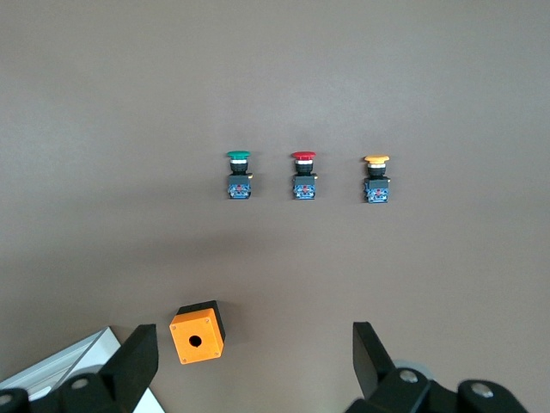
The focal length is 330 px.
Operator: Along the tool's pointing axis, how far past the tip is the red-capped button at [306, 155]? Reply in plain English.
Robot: The approach depth from the fingertips to the red-capped button at [306, 155] is about 15.2 inches.
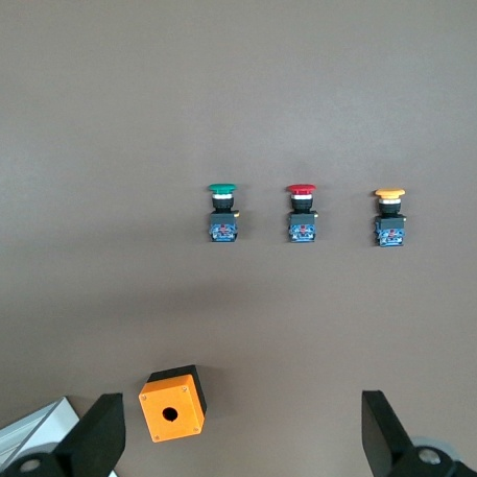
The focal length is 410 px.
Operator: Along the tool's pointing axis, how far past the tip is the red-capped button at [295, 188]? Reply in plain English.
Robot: The approach depth from the fingertips to the red-capped button at [295, 188] is about 15.4 inches.
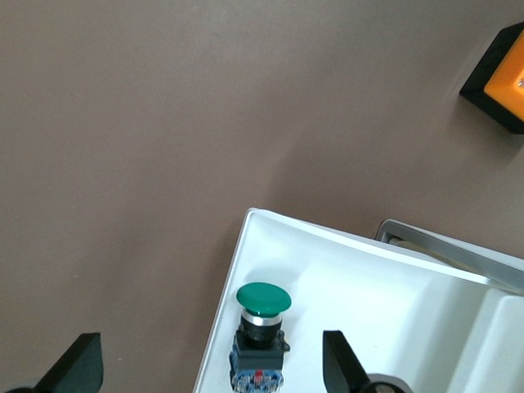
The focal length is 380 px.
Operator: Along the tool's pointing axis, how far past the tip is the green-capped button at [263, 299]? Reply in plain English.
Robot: The approach depth from the fingertips to the green-capped button at [263, 299] is about 3.5 inches.
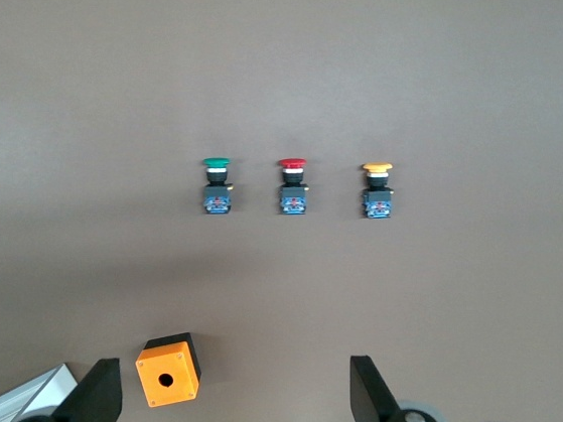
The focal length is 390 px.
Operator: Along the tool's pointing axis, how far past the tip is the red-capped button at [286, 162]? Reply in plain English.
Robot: The approach depth from the fingertips to the red-capped button at [286, 162] is about 15.4 inches.
